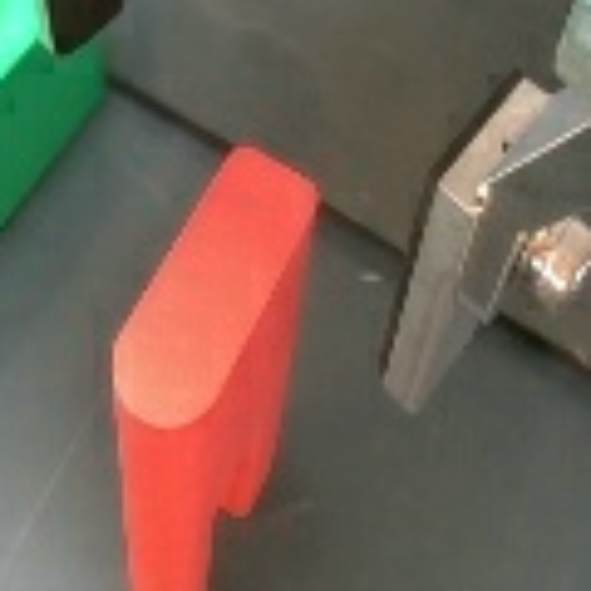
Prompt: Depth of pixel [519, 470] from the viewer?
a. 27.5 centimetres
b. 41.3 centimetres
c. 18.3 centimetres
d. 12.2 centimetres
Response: a. 27.5 centimetres

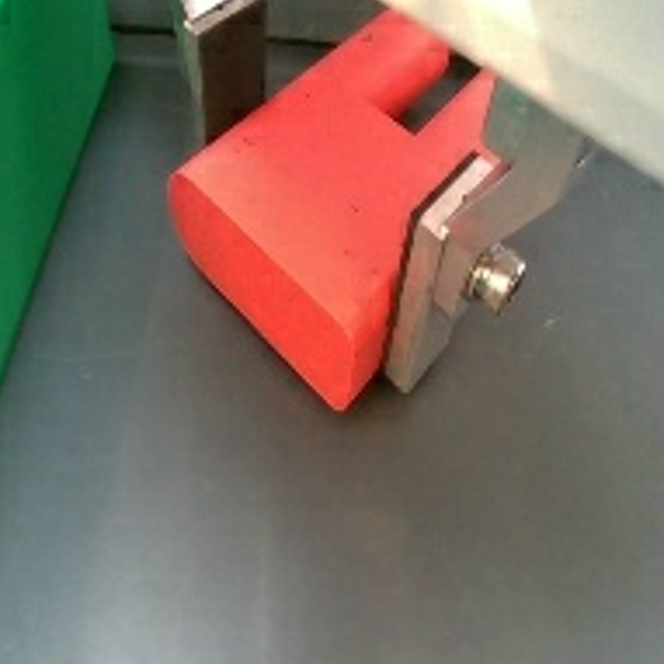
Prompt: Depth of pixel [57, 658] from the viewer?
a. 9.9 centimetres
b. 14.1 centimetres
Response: a. 9.9 centimetres

